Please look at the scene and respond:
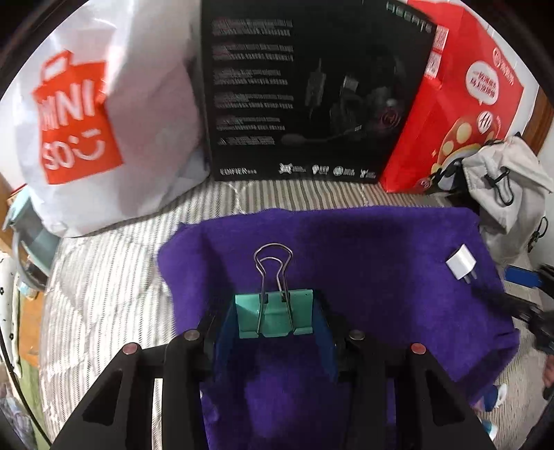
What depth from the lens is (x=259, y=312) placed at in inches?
4.35

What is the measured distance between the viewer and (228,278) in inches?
6.18

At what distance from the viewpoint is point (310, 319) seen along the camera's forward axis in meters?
0.111

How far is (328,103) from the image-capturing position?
163 mm

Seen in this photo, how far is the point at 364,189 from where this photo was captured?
0.816ft

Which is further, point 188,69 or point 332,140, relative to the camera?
point 332,140

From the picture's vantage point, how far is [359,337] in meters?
0.069

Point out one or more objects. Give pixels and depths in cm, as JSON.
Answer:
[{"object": "green binder clip", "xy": [275, 313], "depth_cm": 11.1}]

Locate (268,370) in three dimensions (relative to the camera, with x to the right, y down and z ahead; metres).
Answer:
(-0.004, 0.092, 0.131)

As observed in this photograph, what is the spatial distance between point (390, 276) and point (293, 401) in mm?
137

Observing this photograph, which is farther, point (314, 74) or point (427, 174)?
point (427, 174)

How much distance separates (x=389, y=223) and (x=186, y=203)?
210 millimetres

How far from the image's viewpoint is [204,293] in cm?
13.1

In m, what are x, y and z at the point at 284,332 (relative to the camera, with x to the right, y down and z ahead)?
(0.006, 0.052, 0.111)

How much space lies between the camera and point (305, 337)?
0.145 m

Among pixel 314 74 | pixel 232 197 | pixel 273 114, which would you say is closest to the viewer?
pixel 314 74

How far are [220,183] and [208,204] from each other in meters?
0.033

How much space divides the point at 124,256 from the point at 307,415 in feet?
0.709
